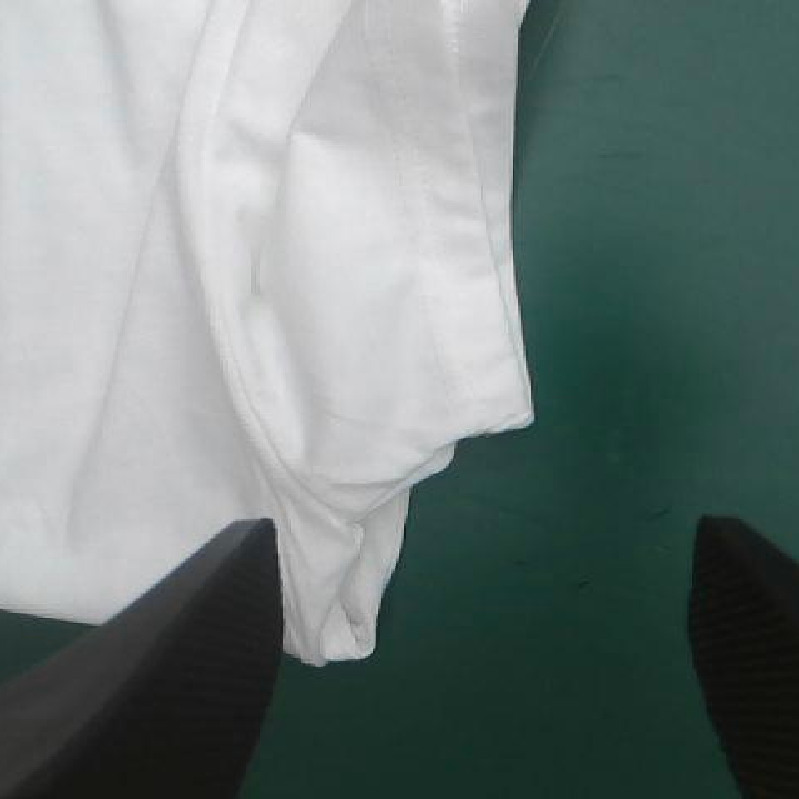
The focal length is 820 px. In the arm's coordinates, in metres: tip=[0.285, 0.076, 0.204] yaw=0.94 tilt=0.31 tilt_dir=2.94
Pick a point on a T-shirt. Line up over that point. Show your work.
T-shirt: at (230, 298)
Where the gripper would land: (529, 435)
Error right in the picture ≈ -0.090 m
Error up in the picture ≈ 0.038 m
Picture right, in the arm's axes = (cos(yaw), sin(yaw)) = (cos(0.94), sin(0.94)) = (0.590, 0.808)
Picture up, in the arm's axes = (-sin(yaw), cos(yaw)) = (-0.808, 0.590)
Move = error right × picture right + error up × picture up = -0.090 × (0.590, 0.808) + 0.038 × (-0.808, 0.590) = (-0.084, -0.050) m
Goal = tip + move = (0.285, 0.076) + (-0.084, -0.050) = (0.201, 0.026) m
Length of the move = √((-0.084)² + (-0.050)²) = 0.098 m
Already lined up (within 0.02 m)? 0.098 ≥ 0.02, so no
